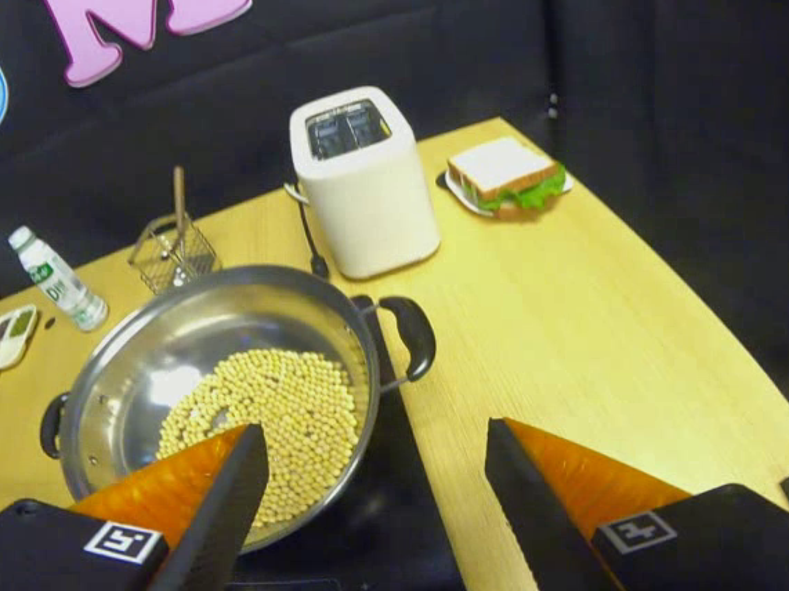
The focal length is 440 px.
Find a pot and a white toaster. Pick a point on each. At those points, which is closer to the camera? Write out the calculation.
Pot: pixel (174, 354), depth ≈ 38.4 cm
White toaster: pixel (364, 188), depth ≈ 42.5 cm
Compare the depths: 38.4 < 42.5
Answer: pot
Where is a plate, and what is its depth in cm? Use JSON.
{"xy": [453, 187], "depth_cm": 58.4}
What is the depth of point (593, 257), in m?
0.432
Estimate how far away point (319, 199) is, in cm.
43.2
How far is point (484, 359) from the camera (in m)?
0.378
